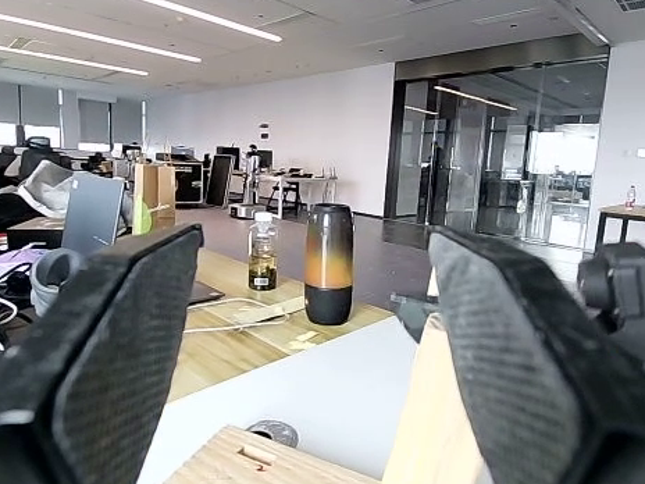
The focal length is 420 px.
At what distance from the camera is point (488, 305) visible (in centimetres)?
7.2

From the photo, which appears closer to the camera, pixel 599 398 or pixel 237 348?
pixel 599 398

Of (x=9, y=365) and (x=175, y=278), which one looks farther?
(x=175, y=278)

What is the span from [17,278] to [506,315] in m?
0.91

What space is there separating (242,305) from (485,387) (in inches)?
33.01

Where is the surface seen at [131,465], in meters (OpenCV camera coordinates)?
(-0.031, 0.036, 0.069)

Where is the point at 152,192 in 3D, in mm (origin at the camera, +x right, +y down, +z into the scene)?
(-526, -153, 1288)

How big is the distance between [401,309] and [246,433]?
0.831ft

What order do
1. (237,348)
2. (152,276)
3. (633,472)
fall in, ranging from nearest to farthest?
(633,472), (152,276), (237,348)

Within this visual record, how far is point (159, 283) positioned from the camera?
3.01 inches

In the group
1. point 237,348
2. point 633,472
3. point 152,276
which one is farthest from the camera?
point 237,348

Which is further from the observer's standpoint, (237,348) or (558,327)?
(237,348)

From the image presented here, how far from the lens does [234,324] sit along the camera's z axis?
0.78 meters

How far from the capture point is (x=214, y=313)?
2.720 ft

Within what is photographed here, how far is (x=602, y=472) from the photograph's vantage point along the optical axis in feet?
0.17

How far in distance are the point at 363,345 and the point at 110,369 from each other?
673 mm

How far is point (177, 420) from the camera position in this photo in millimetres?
479

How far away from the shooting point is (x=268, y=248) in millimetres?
955

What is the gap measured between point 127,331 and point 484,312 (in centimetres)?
5.9

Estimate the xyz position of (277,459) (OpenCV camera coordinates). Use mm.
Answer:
(-39, 188, 370)

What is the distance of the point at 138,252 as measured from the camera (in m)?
0.07

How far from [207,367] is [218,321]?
0.573ft

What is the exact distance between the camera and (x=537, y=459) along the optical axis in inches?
2.38
